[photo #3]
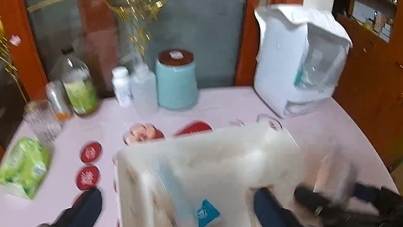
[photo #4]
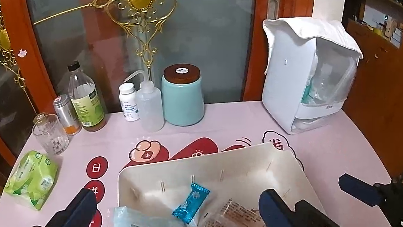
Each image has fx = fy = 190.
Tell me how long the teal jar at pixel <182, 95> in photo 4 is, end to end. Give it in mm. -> 159 millimeters
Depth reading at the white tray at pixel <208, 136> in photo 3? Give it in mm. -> 332 millimeters
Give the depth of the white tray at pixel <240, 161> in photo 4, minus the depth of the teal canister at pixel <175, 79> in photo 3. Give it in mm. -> -87 millimeters
